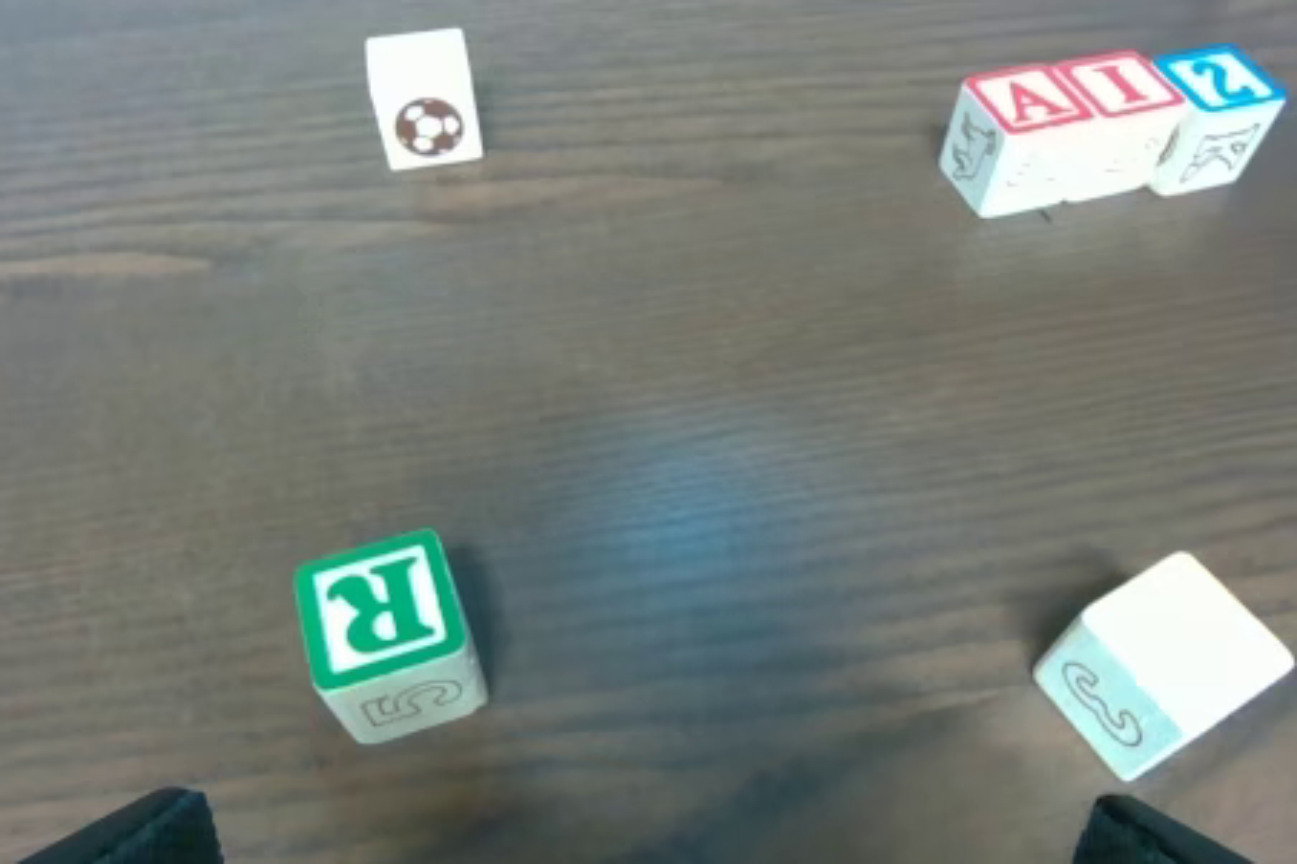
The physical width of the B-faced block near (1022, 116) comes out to 3.7 centimeters.
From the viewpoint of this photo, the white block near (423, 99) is 28.3 centimeters away.
